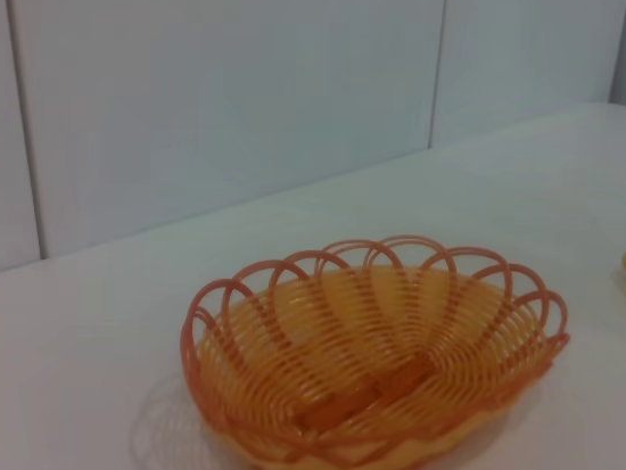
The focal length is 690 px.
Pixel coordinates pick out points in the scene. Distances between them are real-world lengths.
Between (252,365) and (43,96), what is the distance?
20.7cm

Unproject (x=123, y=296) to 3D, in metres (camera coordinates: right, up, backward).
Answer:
(-0.108, -0.035, -0.394)

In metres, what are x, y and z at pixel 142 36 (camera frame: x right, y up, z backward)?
(-0.104, 0.122, -0.423)

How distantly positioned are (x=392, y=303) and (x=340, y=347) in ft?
0.130

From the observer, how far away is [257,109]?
19.96 inches

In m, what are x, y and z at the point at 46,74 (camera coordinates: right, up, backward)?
(-0.151, 0.091, -0.389)

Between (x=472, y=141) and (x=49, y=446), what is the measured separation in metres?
0.535

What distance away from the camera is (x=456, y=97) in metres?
0.680

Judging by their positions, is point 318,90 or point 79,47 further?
point 318,90

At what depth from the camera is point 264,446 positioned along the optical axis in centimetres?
23.8

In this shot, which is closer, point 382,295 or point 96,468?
point 96,468

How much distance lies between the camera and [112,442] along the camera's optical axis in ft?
0.935

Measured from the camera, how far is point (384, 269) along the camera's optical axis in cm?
35.8

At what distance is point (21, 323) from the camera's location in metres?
0.364

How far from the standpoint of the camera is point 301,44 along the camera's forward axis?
0.515 meters

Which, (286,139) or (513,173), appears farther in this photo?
(513,173)

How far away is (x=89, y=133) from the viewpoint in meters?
0.420

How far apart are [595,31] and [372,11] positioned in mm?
400

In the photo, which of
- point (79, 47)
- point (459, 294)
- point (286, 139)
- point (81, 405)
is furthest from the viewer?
point (286, 139)

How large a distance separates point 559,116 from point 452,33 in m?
0.238

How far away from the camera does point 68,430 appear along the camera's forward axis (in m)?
0.290

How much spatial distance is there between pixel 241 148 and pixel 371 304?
0.205 metres

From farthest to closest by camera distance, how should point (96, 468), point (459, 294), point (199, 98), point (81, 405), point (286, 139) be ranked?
point (286, 139), point (199, 98), point (459, 294), point (81, 405), point (96, 468)
